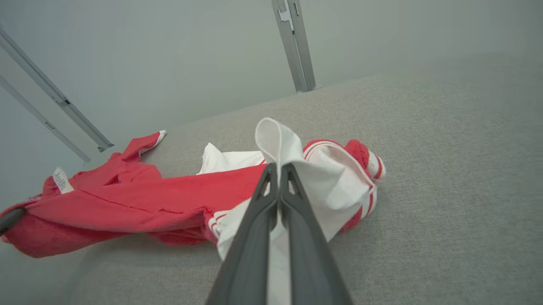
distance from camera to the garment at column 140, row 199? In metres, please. Around 0.213 metres.
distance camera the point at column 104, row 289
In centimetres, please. It's about 24.7 centimetres away.
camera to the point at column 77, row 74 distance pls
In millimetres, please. That's 813 millimetres.
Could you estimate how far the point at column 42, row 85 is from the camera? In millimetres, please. The depth is 837 millimetres.
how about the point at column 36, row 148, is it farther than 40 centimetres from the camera Yes
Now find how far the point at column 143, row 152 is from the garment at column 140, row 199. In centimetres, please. About 29.9 centimetres apart.
